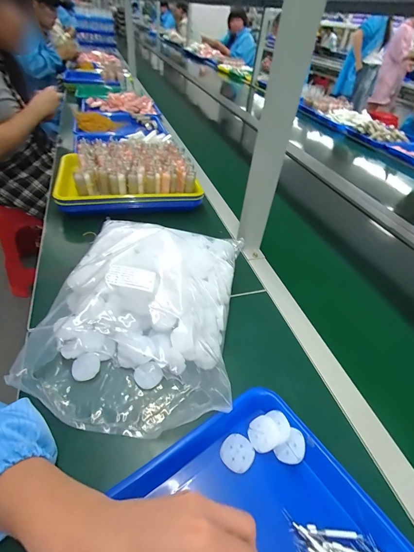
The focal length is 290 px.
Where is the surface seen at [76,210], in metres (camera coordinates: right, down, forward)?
(-0.299, -0.150, 0.659)

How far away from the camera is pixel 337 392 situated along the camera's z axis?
46.5cm

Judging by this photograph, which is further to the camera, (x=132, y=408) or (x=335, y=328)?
(x=335, y=328)

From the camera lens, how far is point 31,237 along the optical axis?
1.448m

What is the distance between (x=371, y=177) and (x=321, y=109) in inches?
20.49

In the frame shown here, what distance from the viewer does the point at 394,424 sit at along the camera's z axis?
2.369ft

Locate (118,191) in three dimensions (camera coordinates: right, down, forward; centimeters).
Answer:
(-20.4, -19.6, 66.8)

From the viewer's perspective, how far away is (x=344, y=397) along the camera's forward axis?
1.534ft

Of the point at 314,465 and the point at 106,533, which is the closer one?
the point at 106,533

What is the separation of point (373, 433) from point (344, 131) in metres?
1.516

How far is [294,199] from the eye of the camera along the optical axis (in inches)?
32.37

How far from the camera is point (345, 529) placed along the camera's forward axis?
28.6 centimetres

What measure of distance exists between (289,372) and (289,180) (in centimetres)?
54.0

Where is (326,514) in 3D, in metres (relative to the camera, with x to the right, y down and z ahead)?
(0.122, 0.243, 0.294)

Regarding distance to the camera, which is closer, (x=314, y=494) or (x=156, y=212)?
(x=314, y=494)

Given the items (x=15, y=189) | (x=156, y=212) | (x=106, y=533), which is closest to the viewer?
(x=106, y=533)

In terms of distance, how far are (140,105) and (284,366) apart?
1641 mm

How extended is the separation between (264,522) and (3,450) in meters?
0.258

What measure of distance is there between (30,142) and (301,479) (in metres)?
1.571

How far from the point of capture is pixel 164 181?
0.688 metres

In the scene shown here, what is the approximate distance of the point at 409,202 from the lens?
158.2 centimetres

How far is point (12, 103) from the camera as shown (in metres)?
1.249

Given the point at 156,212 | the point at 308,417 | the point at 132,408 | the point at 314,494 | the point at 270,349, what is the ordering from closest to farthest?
the point at 314,494
the point at 132,408
the point at 308,417
the point at 270,349
the point at 156,212
